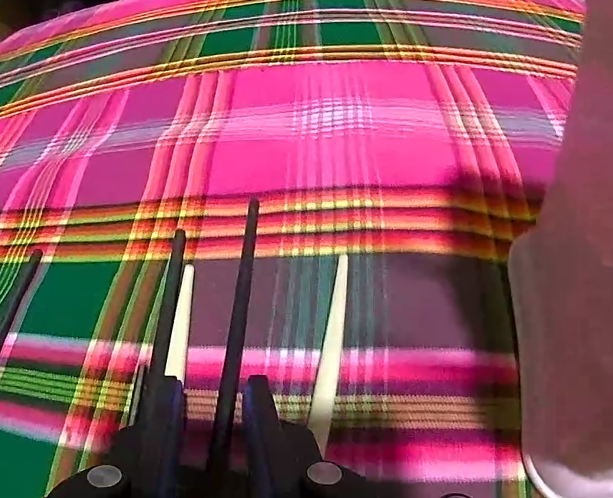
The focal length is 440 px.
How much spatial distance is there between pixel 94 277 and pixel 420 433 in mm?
130

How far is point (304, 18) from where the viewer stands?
0.289 metres

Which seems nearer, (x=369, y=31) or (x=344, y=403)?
(x=344, y=403)

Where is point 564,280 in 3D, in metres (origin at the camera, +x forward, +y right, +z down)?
(0.111, 0.075, 0.007)

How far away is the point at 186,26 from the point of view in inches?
12.37

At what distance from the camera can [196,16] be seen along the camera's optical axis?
1.071ft

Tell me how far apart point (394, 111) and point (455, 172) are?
4.8 centimetres

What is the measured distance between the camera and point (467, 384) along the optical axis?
0.122m

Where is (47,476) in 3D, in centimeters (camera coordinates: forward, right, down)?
(10.8, -7.9, 7.3)

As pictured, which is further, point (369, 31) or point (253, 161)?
point (369, 31)

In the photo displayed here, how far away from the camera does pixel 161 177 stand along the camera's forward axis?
188 millimetres

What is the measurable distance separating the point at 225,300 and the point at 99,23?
0.369 metres

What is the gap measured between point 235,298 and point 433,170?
0.317 feet

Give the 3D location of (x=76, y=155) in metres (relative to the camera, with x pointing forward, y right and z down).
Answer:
(0.207, -0.119, -0.052)

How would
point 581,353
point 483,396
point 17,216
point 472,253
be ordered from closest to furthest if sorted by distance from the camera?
point 581,353, point 483,396, point 472,253, point 17,216

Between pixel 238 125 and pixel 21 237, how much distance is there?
0.118 meters

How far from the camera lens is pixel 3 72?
32.7 cm

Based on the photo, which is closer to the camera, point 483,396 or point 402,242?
point 483,396

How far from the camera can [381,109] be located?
0.205m

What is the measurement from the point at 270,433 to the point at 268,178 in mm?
114

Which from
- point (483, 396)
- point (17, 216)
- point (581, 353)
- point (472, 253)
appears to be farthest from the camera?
point (17, 216)

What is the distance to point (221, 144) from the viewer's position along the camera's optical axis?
0.198 m

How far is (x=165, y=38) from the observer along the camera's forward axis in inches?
11.50
